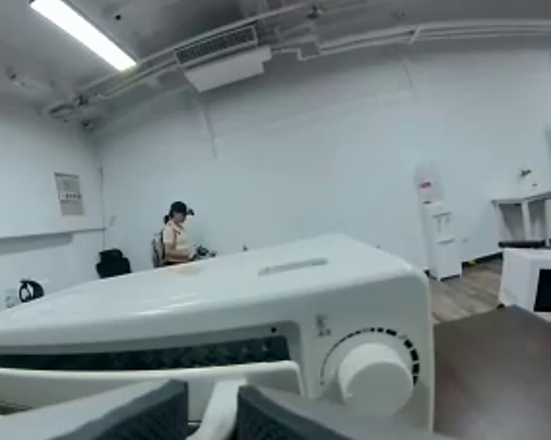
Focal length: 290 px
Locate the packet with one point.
I don't see a packet.
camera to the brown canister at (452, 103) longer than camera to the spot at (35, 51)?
I don't see any brown canister in this image.
